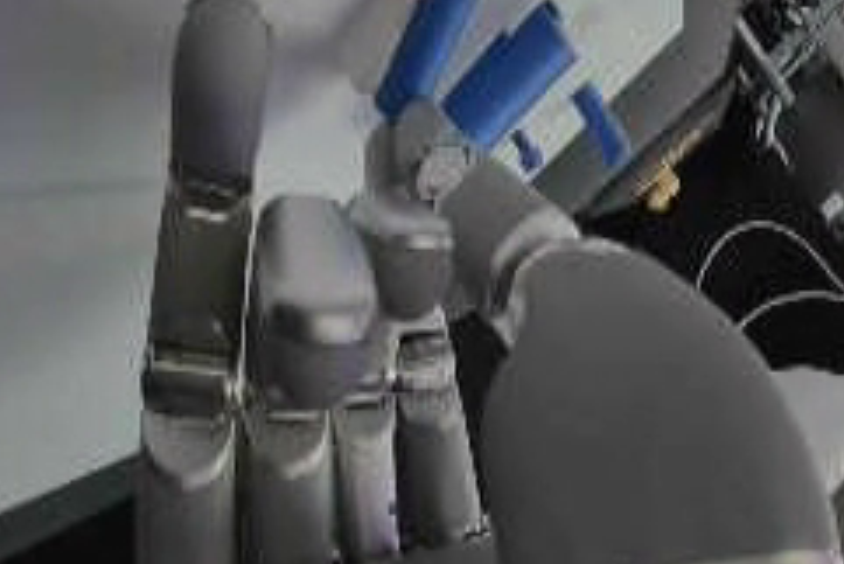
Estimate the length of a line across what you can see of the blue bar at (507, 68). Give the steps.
Actual size ≈ 2.1 cm
Edges: (487, 48), (537, 97)
Apparent size = √((537 − 487)² + (97 − 48)²) = 70 px
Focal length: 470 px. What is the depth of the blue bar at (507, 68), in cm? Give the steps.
Distance from the camera = focal length × actual size / apparent size = 470 × 2.1 / 70 = 14.1 cm
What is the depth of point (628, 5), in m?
0.23
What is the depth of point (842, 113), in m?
1.07
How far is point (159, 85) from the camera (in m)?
0.10
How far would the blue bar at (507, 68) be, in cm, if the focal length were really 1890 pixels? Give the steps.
Distance from the camera = focal length × actual size / apparent size = 1890 × 2.1 / 70 = 56.7 cm
